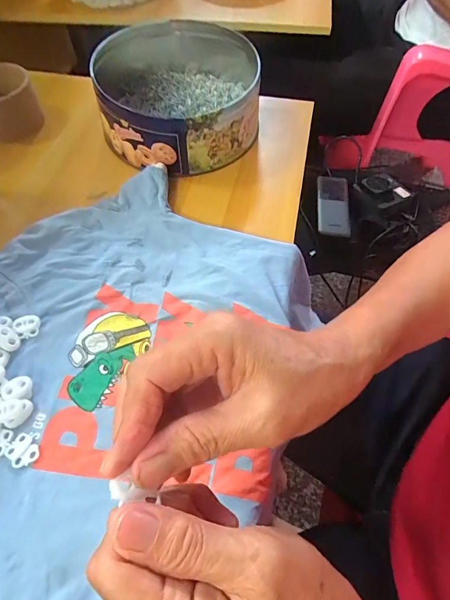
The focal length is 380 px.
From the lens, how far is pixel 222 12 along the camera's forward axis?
663mm

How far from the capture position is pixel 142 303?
13.16 inches

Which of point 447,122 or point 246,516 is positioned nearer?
point 246,516

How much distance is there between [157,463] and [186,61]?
0.519m

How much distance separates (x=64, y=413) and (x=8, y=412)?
0.039 metres

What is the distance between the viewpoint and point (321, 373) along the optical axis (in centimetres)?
18.5

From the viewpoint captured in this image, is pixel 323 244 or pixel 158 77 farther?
pixel 323 244

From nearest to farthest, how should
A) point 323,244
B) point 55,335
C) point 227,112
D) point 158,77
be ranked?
point 55,335, point 227,112, point 158,77, point 323,244

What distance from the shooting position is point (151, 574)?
0.152 metres

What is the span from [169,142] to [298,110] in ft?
0.651

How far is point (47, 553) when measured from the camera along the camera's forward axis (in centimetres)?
24.3

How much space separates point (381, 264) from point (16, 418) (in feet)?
1.760

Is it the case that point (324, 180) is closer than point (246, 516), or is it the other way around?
point (246, 516)

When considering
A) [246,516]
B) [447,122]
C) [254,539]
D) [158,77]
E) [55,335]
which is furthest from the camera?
[447,122]

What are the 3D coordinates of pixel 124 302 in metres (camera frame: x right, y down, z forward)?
(-0.090, 0.002, 0.337)

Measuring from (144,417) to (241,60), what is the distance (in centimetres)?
47.3

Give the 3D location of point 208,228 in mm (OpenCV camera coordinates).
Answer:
(-16, -71, 374)

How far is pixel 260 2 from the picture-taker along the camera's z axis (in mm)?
707

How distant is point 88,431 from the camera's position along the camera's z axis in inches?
11.08

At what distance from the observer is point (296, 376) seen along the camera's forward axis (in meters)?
0.178

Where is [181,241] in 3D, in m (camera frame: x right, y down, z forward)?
(-0.042, -0.057, 0.368)

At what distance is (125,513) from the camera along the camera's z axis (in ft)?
0.508

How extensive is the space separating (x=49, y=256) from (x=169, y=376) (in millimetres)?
251
